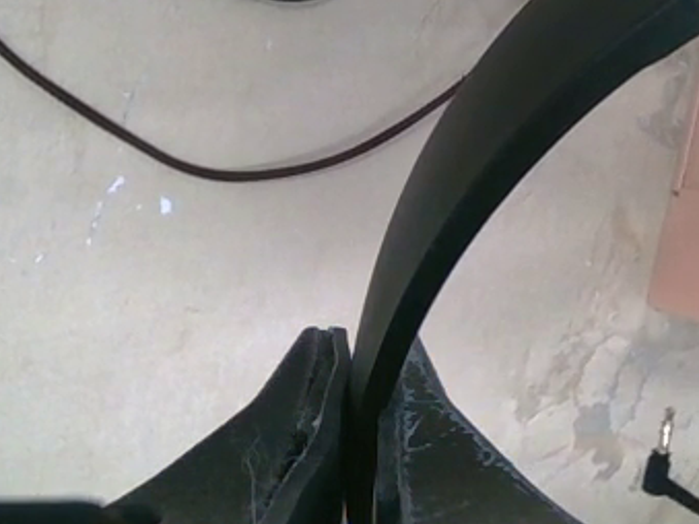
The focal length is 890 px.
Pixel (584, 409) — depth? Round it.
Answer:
49 cm
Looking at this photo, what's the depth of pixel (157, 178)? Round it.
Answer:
38 cm
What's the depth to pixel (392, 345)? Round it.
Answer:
10 cm
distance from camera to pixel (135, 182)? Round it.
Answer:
37 cm
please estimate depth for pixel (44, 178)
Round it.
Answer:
36 cm
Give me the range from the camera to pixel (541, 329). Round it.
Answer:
47 cm
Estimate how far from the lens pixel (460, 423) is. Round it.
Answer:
10 cm
